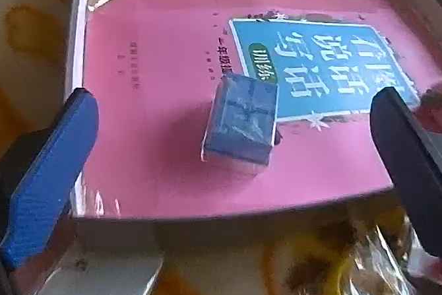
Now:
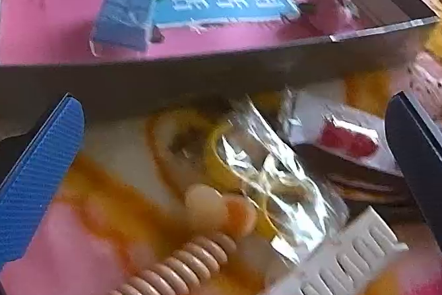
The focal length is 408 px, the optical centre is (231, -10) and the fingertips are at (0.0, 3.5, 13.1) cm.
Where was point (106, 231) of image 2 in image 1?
out of view
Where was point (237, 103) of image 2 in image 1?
[363, 233]
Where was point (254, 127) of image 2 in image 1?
[380, 263]
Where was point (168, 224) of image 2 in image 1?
out of view
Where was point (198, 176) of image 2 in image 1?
out of view
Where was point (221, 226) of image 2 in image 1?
out of view
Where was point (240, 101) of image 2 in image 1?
[367, 231]
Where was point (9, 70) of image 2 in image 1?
[118, 223]
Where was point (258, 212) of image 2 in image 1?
out of view
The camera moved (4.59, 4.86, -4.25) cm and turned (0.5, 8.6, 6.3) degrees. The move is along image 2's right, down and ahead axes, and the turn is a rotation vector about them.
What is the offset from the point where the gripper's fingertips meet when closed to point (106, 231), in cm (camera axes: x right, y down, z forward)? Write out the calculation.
Match in image 1: out of view, so can't triangulate
Depth by eye ≈ 14.5 cm
Right of the camera ≈ -5.3 cm
Down from the camera ≈ 10.2 cm
From the fingertips = (right, down, depth) − fingertips = (-5.3, 10.2, 14.5) − (0.0, 3.5, 13.1) = (-5.3, 6.7, 1.4) cm
Between the fingers? no
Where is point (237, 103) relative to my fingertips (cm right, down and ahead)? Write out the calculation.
Match in image 1: (363, 233)
Lens distortion: too large to triangulate
Depth by eye ≈ 20.5 cm
Right of the camera ≈ 0.3 cm
Down from the camera ≈ 5.9 cm
From the fingertips = (right, down, depth) − fingertips = (0.3, 5.9, 20.5) − (0.0, 3.5, 13.1) = (0.3, 2.4, 7.4) cm
Between the fingers? no
